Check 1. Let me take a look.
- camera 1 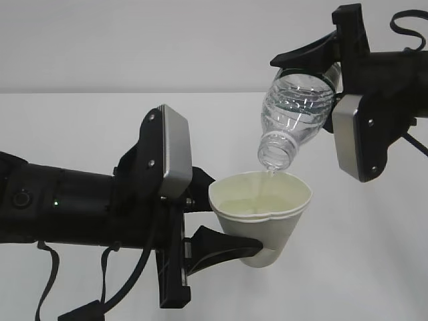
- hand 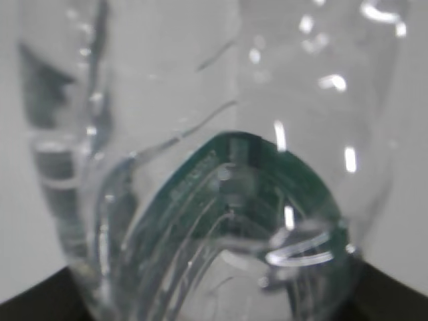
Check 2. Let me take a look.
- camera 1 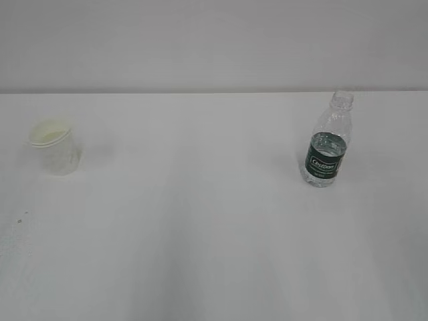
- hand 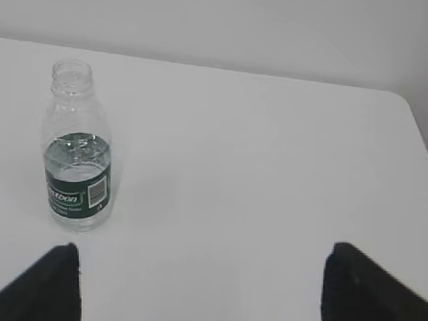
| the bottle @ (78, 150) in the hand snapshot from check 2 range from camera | 388 mm. |
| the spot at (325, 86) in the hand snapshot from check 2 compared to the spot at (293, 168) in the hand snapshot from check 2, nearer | The spot at (293, 168) in the hand snapshot from check 2. |
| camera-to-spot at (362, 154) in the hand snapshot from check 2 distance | 597 mm. |
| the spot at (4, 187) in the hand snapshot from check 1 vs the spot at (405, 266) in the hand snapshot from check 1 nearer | The spot at (405, 266) in the hand snapshot from check 1. |
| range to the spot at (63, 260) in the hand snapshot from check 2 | 106 mm. |
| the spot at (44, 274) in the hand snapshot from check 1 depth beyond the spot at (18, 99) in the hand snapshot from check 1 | 84 mm. |
